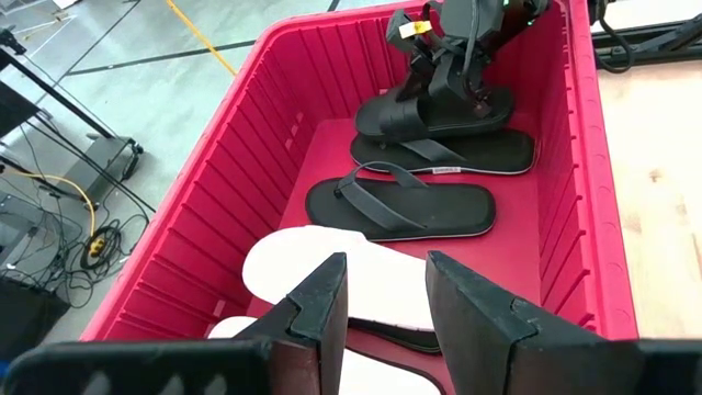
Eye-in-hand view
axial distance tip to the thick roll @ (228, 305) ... Not visible
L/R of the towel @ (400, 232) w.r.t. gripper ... No towel in this image
